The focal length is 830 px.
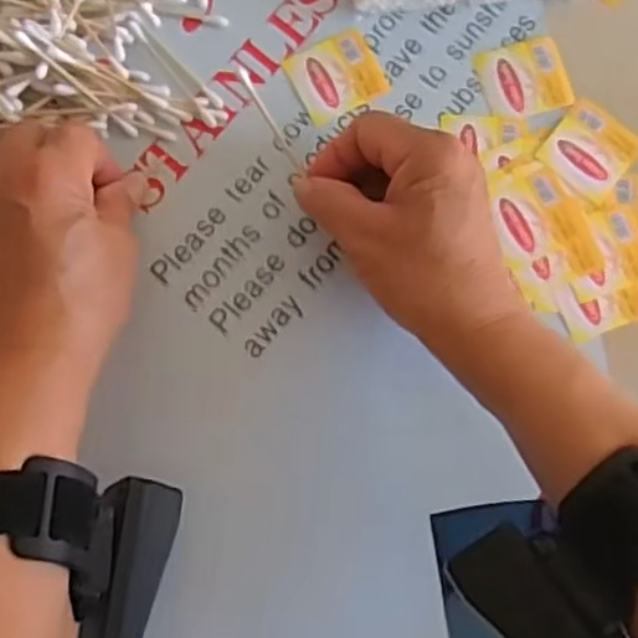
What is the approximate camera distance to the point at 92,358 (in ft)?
1.053

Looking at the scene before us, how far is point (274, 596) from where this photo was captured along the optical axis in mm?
379

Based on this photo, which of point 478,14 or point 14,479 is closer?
point 14,479

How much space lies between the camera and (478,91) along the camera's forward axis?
410 mm

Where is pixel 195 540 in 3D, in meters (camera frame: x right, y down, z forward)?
(-0.056, 0.099, 0.379)

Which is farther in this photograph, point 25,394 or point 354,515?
point 354,515

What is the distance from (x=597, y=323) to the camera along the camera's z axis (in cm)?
39.2

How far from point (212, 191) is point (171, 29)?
0.089 m

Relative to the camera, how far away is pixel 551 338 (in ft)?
0.988

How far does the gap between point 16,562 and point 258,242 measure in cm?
18.2

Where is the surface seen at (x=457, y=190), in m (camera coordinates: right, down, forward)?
(0.054, -0.051, 0.322)

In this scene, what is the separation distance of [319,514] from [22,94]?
24.1cm

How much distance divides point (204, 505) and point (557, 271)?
19.8cm

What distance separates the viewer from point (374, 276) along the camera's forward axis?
1.066 feet

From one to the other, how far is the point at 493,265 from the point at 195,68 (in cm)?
18.6

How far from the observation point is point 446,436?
380 mm

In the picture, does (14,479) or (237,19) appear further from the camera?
(237,19)

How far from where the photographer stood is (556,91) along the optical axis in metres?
0.408

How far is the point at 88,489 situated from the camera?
0.299 m

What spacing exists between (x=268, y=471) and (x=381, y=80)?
19.9cm

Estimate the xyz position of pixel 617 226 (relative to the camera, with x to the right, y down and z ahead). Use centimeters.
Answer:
(14.4, -4.5, 39.8)
